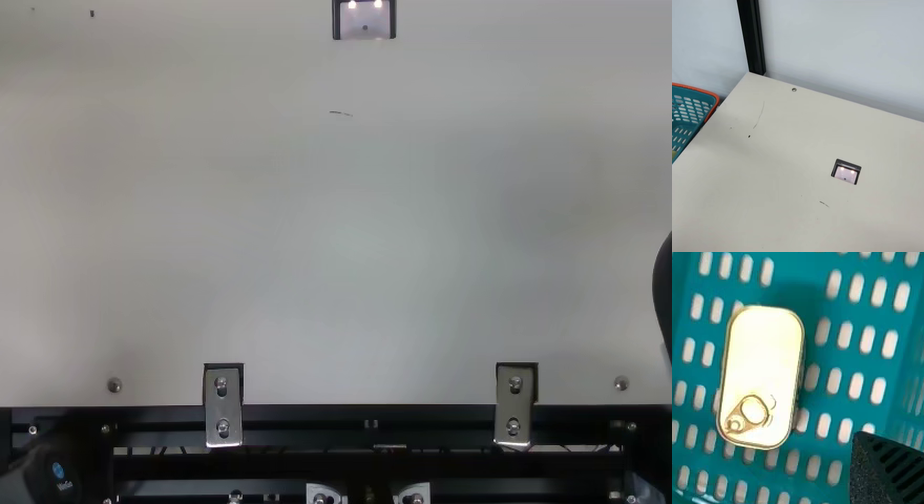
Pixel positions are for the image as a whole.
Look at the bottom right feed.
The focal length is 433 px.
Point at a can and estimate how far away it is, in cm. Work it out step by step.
Position in the image: (765, 365)
Endpoints: (752, 449), (770, 306)
Apparent size = √((770 - 752)² + (449 - 306)²) = 144 px
True size ≈ 10.4 cm
Distance from the camera = focal length × true size / apparent size = 433 × 10.4 / 144 = 31.3 cm
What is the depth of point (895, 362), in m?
0.345
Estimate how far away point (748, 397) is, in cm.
31.9
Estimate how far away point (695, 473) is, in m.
0.389
